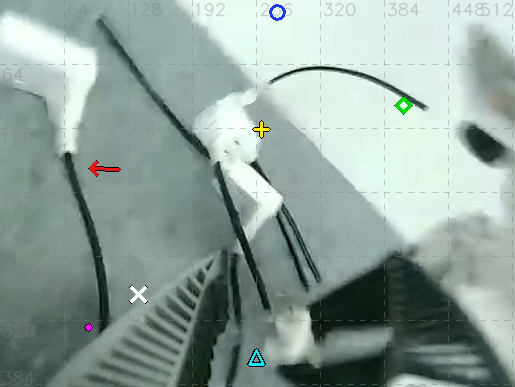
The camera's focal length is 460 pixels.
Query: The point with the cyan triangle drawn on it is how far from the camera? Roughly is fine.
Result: 297mm.
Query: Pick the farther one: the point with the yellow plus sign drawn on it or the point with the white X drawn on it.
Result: The point with the yellow plus sign drawn on it.
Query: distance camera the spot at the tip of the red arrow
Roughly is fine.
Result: 250mm.
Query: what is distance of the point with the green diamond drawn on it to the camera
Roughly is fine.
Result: 515mm.
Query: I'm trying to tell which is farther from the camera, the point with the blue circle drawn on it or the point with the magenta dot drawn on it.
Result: The point with the blue circle drawn on it.
